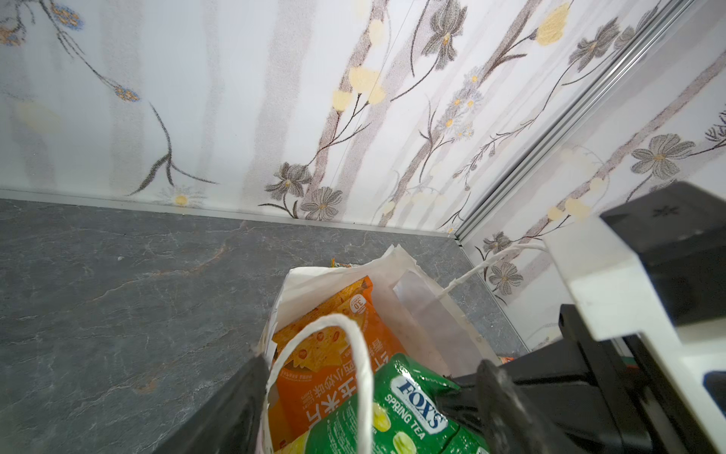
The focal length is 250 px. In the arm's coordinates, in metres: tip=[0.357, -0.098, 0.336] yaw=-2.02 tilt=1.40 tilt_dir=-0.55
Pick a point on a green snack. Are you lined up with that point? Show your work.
Green snack: at (412, 429)
Spot straight below the gripper: (367, 372)
Offset right in the image ≈ 0.061 m
Offset up in the image ≈ 0.004 m
Image right, in the arm's axes = (cos(yaw), sin(yaw)) = (cos(-2.02), sin(-2.02)) = (-0.434, -0.901)
Image up, in the arm's axes = (-sin(yaw), cos(yaw)) = (0.901, -0.434)
Move = offset right · image right + offset up · image up = 0.061 · (-0.434, -0.901) + 0.004 · (0.901, -0.434) = (-0.023, -0.057) m
New position = tip + move = (0.357, -0.098) + (-0.023, -0.057) = (0.334, -0.155) m
Distance to move = √((-0.023)² + (-0.057)²) = 0.061 m
Lined up (within 0.02 m)? 0.061 ≥ 0.02, so no
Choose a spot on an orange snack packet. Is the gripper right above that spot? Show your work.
Orange snack packet: at (316, 380)
Spot straight below the gripper: (367, 372)
Offset right in the image ≈ 0.031 m (measured in the arm's xy plane; from this camera angle, the point appears left of the landing spot)
Offset up in the image ≈ 0.062 m (measured in the arm's xy plane; from this camera angle, the point appears below the landing spot)
Image right, in the arm's axes = (cos(yaw), sin(yaw)) = (cos(-2.02), sin(-2.02)) = (-0.434, -0.901)
Image up, in the arm's axes = (-sin(yaw), cos(yaw)) = (0.901, -0.434)
Move = offset right · image right + offset up · image up = 0.031 · (-0.434, -0.901) + 0.062 · (0.901, -0.434) = (0.042, -0.055) m
New position = tip + move = (0.357, -0.098) + (0.042, -0.055) = (0.399, -0.153) m
Distance to move = √(0.042² + (-0.055)²) = 0.069 m
Lined up (within 0.02 m)? 0.069 ≥ 0.02, so no
